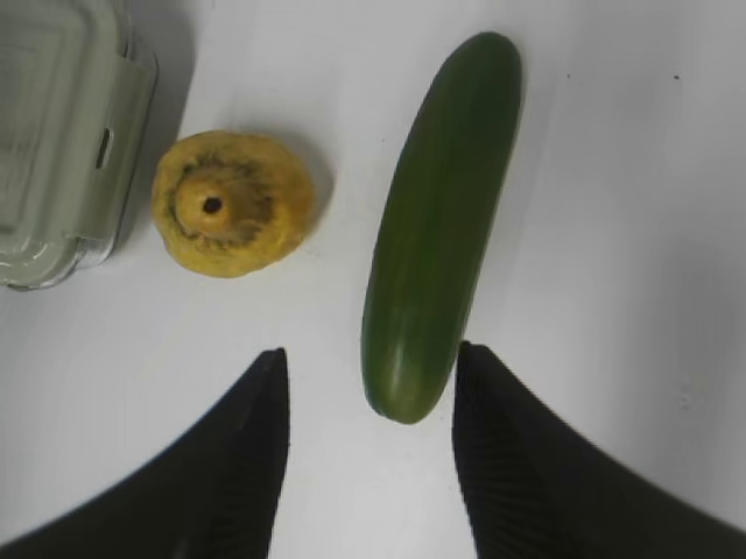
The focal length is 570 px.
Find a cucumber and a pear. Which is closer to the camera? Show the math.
Cucumber: at (434, 221), depth ≈ 24.7 cm
Pear: at (231, 203), depth ≈ 22.0 cm
Compare the depths: 22.0 < 24.7
Closer to the camera: pear
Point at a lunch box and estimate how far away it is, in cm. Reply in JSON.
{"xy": [58, 140], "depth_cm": 26.2}
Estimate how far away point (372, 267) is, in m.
0.26
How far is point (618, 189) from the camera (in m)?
0.27
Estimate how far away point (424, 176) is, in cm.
25.0
